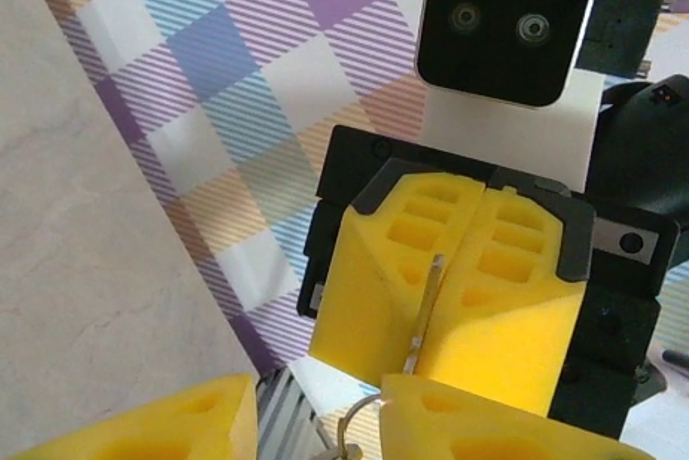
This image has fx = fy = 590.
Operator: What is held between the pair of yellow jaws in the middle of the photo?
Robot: They are holding a thin, flat silvery strip of metal that looks like a key seen edge-on.
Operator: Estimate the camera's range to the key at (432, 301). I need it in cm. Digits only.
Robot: 10.0
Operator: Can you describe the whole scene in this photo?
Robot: Two yellow fingertips reach in from the bottom edge, facing a second gripper with yellow jaws on a black mount that is pinching a thin silvery piece of metal. A metal ring hangs near the bottom, and a dark rounded device with two lenses is at the top. Behind them are a multicoloured checked cloth and a pale, marble-like surface on the left.
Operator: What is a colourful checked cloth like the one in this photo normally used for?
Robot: Covering a table
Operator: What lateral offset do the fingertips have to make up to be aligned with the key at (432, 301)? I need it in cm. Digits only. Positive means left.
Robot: -1.9
